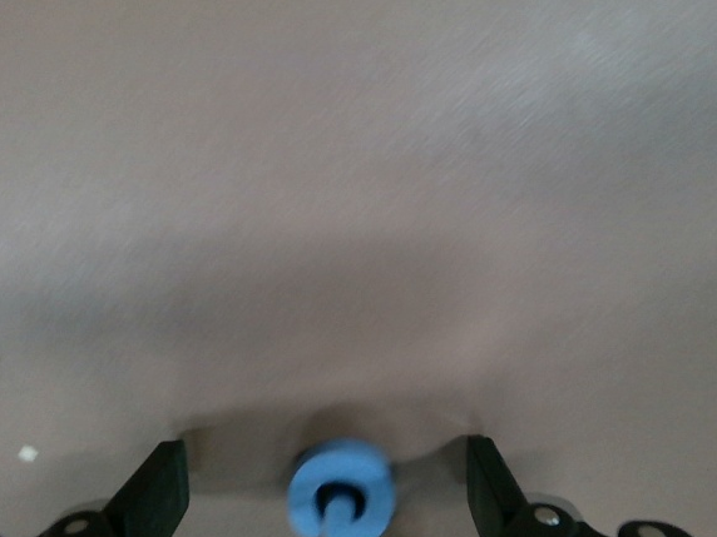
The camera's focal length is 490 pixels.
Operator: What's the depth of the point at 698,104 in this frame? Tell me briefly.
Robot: About 130 mm from the camera.
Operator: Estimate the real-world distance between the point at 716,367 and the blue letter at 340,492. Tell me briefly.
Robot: Roughly 117 mm in a straight line.
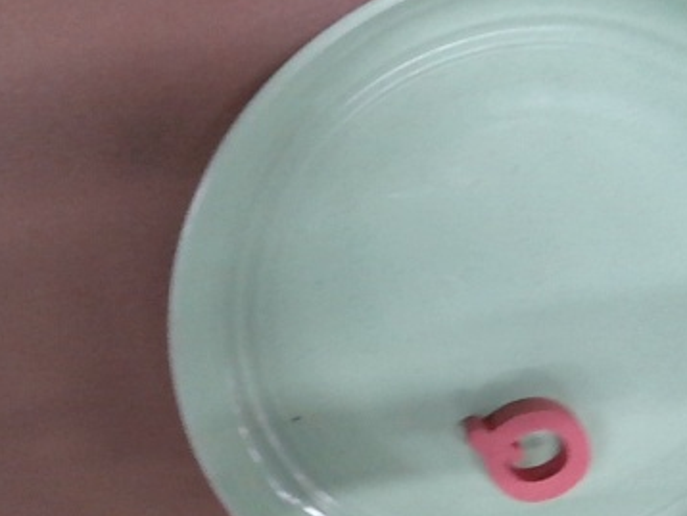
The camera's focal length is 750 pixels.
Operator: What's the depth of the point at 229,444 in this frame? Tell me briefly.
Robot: About 209 mm from the camera.
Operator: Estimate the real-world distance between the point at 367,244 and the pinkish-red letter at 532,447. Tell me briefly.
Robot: Roughly 81 mm in a straight line.
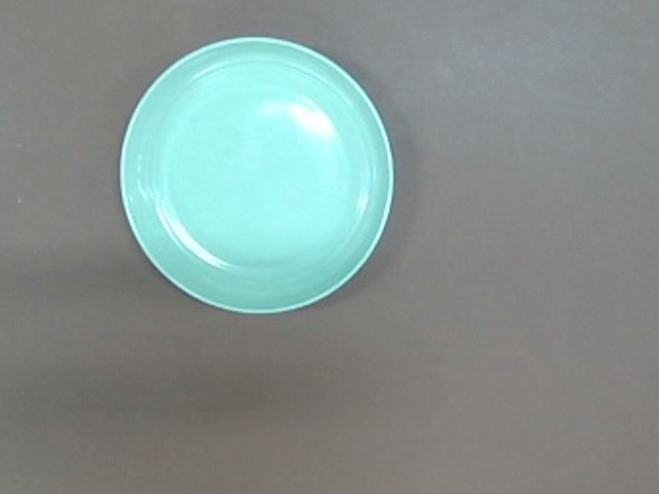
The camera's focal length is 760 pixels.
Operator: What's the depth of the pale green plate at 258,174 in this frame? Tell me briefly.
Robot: About 579 mm from the camera.
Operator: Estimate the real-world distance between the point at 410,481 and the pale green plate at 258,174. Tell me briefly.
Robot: Roughly 274 mm in a straight line.
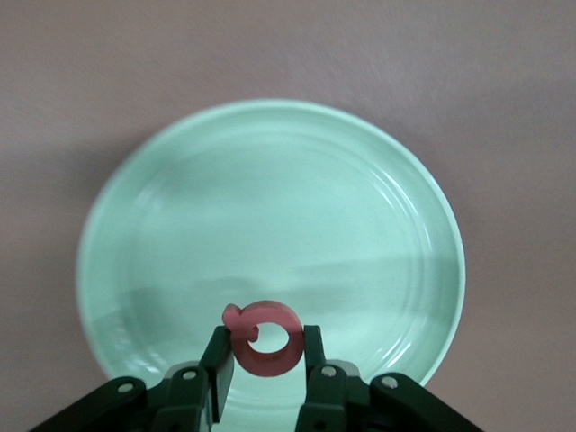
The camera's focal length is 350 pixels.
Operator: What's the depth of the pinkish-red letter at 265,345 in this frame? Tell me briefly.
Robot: About 204 mm from the camera.
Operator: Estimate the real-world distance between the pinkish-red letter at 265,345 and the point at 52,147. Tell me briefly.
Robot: Roughly 158 mm in a straight line.
